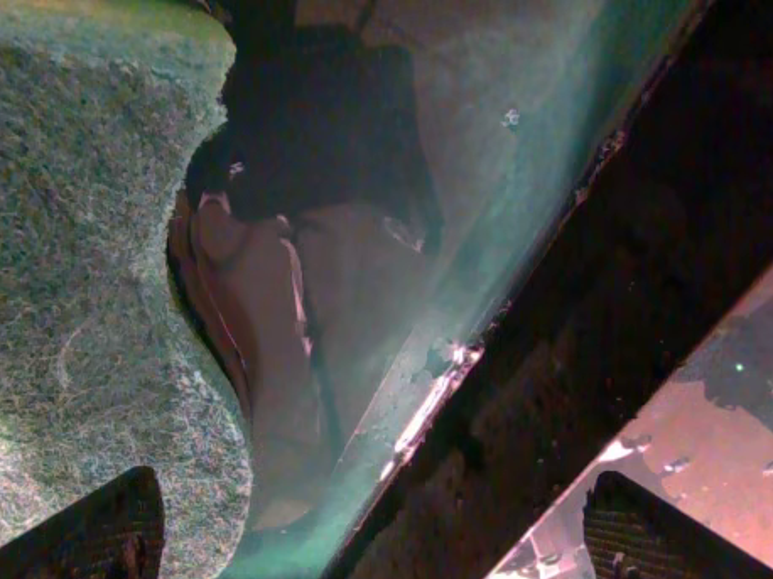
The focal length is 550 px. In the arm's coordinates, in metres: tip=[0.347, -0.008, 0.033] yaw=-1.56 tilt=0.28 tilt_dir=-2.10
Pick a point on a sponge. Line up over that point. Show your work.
Sponge: pixel (0, 254)
Spot straight below the gripper: (322, 345)
Error right in the picture: about -0.057 m
Error up in the picture: about 0.034 m
Picture right, in the arm's axes = (cos(yaw), sin(yaw)) = (cos(-1.56), sin(-1.56)) = (0.011, -1.000)
Picture up, in the arm's axes = (-sin(yaw), cos(yaw)) = (1.000, 0.011)
Move = error right * picture right + error up * picture up = -0.057 * (0.011, -1.000) + 0.034 * (1.000, 0.011) = (0.033, 0.057) m
Goal = tip + move = (0.347, -0.008) + (0.033, 0.057) = (0.380, 0.049) m
Length of the move = sqrt(0.033^2 + 0.057^2) = 0.066 m
Lined up to begin with (within 0.02 m)? 0.066 >= 0.02, so no
